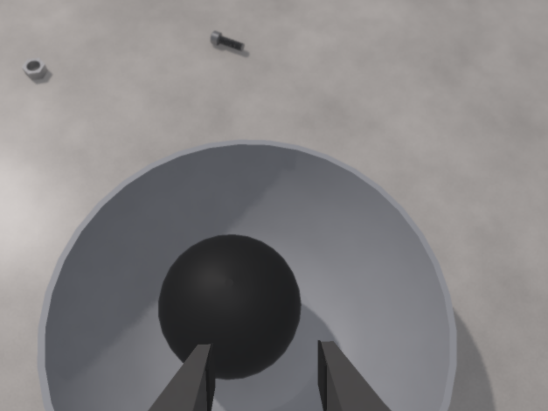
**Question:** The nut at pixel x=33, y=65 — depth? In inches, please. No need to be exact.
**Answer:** Maybe 13 in.

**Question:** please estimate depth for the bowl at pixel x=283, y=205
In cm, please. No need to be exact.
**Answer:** Maybe 28 cm.

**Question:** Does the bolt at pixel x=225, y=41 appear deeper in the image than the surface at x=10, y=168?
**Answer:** yes

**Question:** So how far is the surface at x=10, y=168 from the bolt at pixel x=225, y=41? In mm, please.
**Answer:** Best guess: 165 mm.

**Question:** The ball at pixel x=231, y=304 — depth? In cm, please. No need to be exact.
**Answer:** I'd estimate 21 cm.

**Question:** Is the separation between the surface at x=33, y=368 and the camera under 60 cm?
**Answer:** yes

